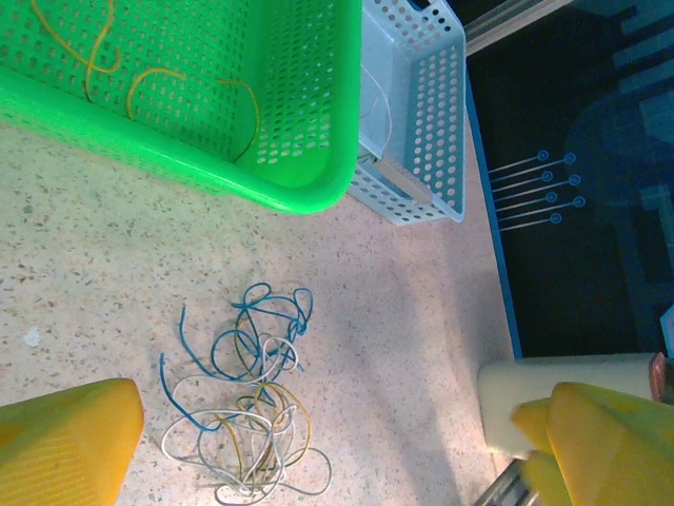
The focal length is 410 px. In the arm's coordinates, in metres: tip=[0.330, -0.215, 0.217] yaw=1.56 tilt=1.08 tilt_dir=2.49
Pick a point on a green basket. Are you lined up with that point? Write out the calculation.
Green basket: at (293, 50)
Spot straight below the gripper: (70, 388)
Error right in the picture ≈ 0.102 m
Error up in the picture ≈ 0.274 m
Picture right, in the arm's axes = (cos(yaw), sin(yaw)) = (cos(1.56), sin(1.56)) = (0.011, 1.000)
Picture up, in the arm's axes = (-sin(yaw), cos(yaw)) = (-1.000, 0.011)
Move = error right × picture right + error up × picture up = 0.102 × (0.011, 1.000) + 0.274 × (-1.000, 0.011) = (-0.273, 0.105) m
New position = tip + move = (0.330, -0.215) + (-0.273, 0.105) = (0.057, -0.110) m
Length of the move = √((-0.273)² + 0.105²) = 0.292 m
Lined up (within 0.02 m)? 0.292 ≥ 0.02, so no
